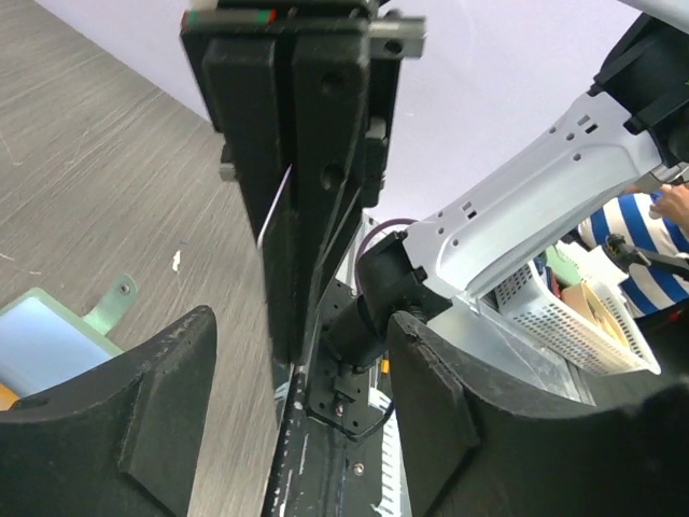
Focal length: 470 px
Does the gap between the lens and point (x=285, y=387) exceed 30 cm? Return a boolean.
True
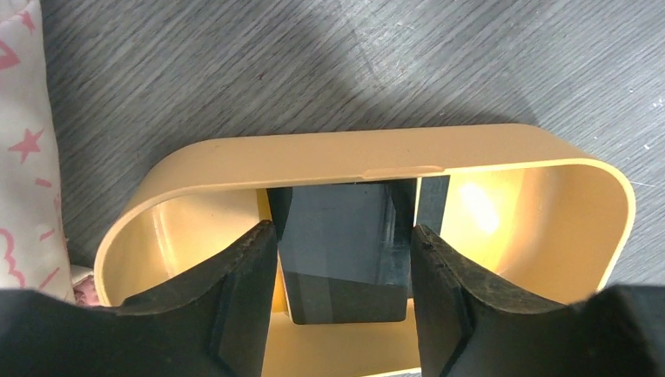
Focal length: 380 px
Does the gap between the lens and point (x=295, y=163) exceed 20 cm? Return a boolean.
False
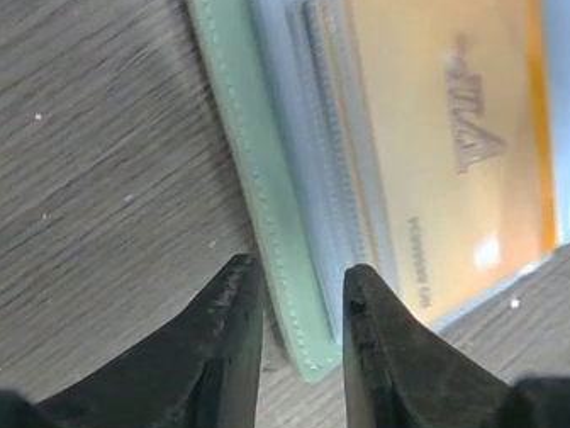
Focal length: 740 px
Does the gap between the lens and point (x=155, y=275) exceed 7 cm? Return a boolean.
True
